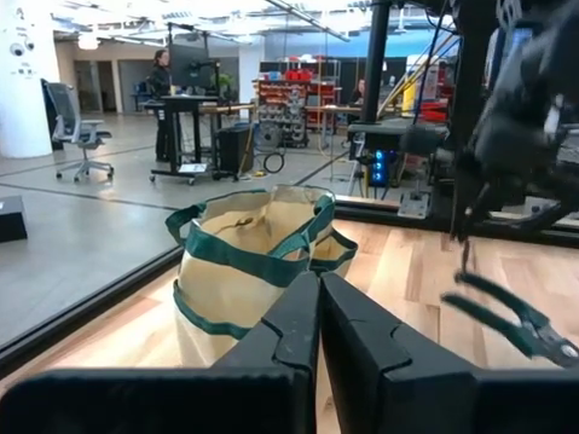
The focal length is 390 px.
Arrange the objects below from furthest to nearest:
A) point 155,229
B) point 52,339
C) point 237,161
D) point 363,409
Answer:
point 237,161 → point 155,229 → point 52,339 → point 363,409

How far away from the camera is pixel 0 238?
2568 mm

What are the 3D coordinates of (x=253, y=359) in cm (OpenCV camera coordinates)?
(-0.6, 2.2, 6.0)

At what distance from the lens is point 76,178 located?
376.1 centimetres

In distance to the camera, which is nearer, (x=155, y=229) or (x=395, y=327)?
(x=395, y=327)

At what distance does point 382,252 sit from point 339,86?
413.8cm

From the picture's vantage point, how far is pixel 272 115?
4.463 m

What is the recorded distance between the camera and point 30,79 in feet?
13.722

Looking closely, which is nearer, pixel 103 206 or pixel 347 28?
pixel 103 206

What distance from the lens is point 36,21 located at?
4.149m

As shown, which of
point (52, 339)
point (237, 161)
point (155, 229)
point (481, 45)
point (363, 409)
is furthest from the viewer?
point (237, 161)

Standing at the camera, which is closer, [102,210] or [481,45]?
[481,45]

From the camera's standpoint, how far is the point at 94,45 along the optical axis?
188.64 inches

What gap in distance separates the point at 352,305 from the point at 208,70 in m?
4.273

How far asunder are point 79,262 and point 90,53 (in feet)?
12.280

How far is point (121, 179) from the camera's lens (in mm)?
3888

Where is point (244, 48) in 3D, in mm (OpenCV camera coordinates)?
(-536, -2006, 4666)

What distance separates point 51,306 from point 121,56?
13.190ft

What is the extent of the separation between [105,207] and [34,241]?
0.680 m

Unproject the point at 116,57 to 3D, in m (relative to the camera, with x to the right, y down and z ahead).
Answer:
(-2.185, -2.015, 4.892)

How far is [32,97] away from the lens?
421.1cm

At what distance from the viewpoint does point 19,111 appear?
416.6 cm

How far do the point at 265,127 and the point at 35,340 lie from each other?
13.811 feet
